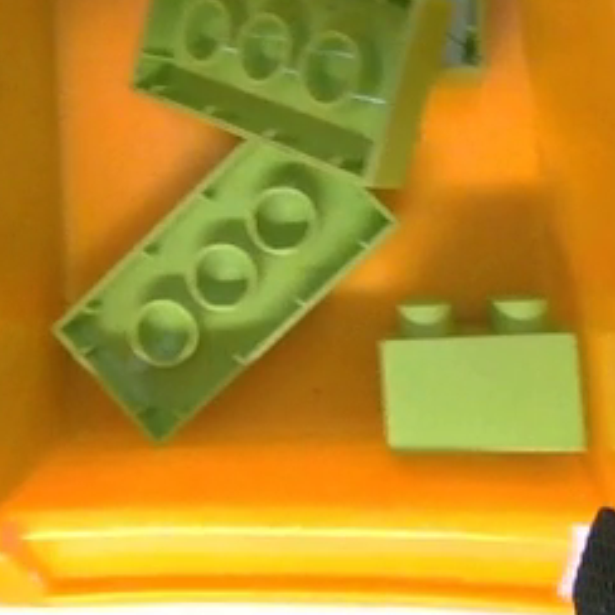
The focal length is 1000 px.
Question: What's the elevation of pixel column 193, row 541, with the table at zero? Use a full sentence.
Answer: Measured up from the table, pixel column 193, row 541 is at 4.5 centimeters.

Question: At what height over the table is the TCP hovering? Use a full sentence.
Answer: The tool tip's height over the table is 11.3 centimeters.

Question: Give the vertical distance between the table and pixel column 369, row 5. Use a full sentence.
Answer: Relative to the table, the height of pixel column 369, row 5 is 3.5 centimeters.

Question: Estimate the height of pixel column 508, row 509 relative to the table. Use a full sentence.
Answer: Relative to the table, the height of pixel column 508, row 509 is 4.3 centimeters.

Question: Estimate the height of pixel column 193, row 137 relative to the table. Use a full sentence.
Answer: Pixel column 193, row 137 is 0.0 centimeters above the table.

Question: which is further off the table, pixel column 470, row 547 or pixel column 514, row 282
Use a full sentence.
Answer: Of pixel column 470, row 547 and pixel column 514, row 282, pixel column 470, row 547 is higher.

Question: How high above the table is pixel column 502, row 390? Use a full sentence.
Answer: Relative to the table, the height of pixel column 502, row 390 is 3.5 centimeters.

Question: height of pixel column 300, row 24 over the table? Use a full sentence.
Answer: Relative to the table, the height of pixel column 300, row 24 is 3.0 centimeters.

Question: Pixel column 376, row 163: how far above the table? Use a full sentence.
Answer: Measured up from the table, pixel column 376, row 163 is at 3.7 centimeters.

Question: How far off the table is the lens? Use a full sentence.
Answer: The camera is 20.5 centimeters above the table.

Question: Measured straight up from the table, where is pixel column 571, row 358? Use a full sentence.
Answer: Pixel column 571, row 358 is 3.5 centimeters above the table.

